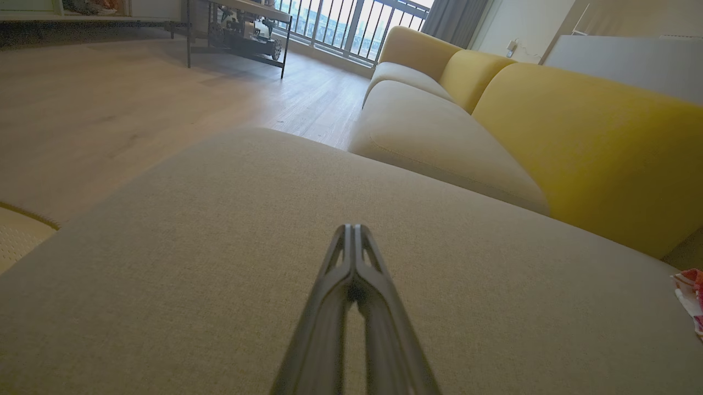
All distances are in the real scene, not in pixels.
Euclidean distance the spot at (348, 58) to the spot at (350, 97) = 5.2 feet
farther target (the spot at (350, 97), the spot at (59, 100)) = the spot at (350, 97)
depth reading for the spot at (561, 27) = 5.0 feet
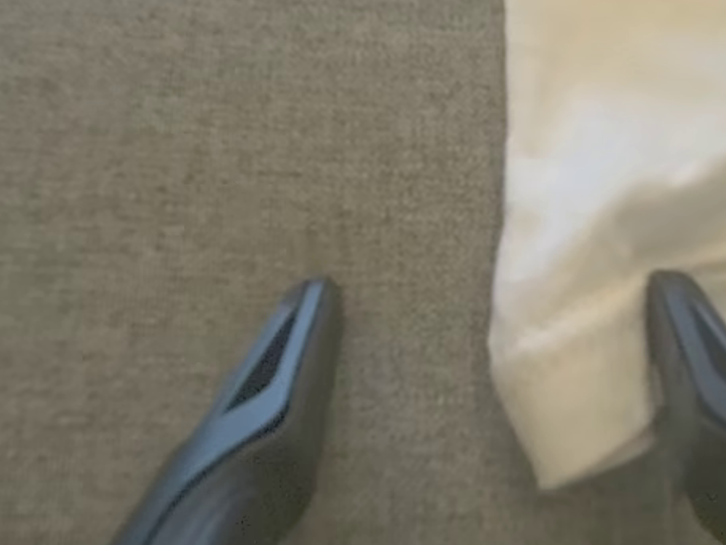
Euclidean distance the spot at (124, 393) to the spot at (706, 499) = 0.2 feet
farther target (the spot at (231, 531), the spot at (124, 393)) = the spot at (124, 393)
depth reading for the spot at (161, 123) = 0.4 feet
